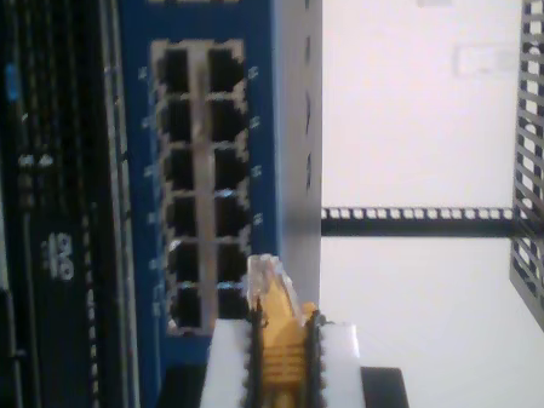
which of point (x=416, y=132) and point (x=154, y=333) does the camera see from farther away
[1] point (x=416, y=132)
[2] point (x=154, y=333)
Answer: [1]
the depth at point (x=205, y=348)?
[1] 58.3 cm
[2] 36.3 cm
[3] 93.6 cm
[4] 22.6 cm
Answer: [4]
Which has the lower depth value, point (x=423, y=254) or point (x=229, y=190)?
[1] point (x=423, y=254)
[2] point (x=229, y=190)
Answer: [2]
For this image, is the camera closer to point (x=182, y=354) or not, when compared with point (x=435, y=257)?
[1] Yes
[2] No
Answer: [1]
